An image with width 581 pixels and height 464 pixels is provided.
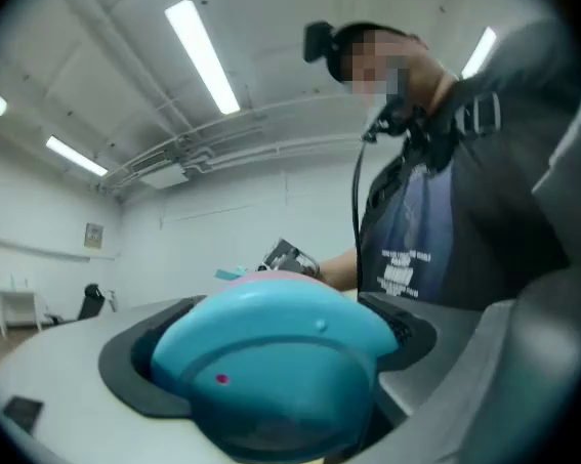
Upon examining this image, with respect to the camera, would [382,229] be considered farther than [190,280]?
No

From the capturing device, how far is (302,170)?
305.9 cm

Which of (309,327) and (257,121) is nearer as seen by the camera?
(309,327)

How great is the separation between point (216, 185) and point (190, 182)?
82.3cm

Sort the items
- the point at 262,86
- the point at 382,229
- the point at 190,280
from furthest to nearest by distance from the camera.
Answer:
the point at 190,280
the point at 262,86
the point at 382,229

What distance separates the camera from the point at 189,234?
2985 millimetres

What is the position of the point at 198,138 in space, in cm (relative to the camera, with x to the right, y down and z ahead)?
(-188.8, -192.0, 254.5)

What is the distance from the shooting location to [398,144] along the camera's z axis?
2798 millimetres

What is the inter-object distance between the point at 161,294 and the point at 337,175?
184.66 inches

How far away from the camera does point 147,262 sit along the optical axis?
2.92 meters

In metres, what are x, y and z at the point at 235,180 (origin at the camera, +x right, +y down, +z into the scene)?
(-1.207, -1.122, 3.140)

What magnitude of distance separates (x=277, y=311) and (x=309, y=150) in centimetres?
301.0

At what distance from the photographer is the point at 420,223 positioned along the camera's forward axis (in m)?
0.17

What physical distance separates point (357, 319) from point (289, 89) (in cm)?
334.2

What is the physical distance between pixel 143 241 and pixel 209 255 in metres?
2.16

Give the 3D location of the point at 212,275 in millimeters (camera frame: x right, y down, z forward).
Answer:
(-1519, 869, 2790)

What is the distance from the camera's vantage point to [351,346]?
0.216 feet

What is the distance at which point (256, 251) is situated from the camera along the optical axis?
9.220 feet

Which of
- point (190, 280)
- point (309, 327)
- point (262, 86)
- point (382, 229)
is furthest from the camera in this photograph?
point (190, 280)

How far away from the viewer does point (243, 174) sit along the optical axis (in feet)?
10.35

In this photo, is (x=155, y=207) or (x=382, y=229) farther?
(x=155, y=207)

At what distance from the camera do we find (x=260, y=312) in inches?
2.50

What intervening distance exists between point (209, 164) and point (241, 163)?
635mm
